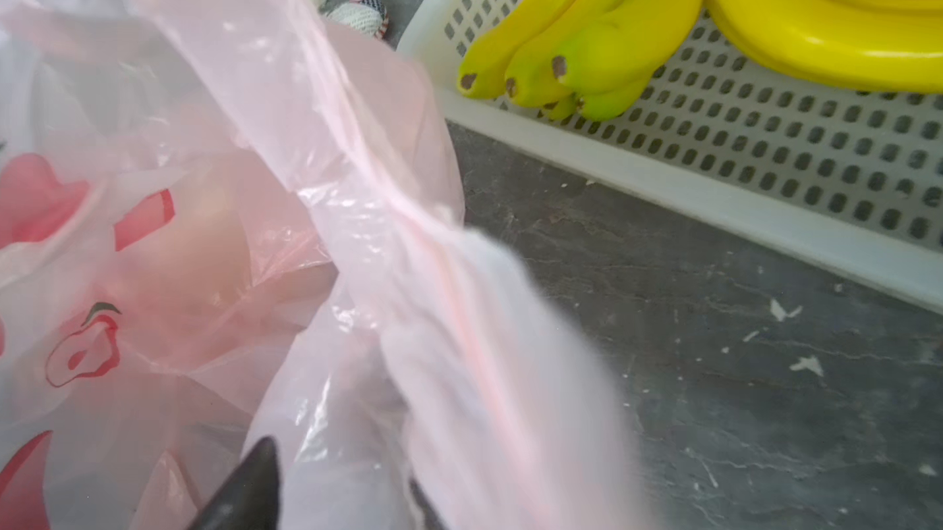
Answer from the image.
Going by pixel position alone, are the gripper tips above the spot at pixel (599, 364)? No.
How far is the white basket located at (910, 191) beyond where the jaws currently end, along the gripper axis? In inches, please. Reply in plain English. The remaining forward travel before the fingers are even with the white basket located at (910, 191) is 5 inches.
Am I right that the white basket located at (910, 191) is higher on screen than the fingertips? Yes.
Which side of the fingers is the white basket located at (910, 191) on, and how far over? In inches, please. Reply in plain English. The side offset from the fingertips to the white basket located at (910, 191) works out to 9 inches right.
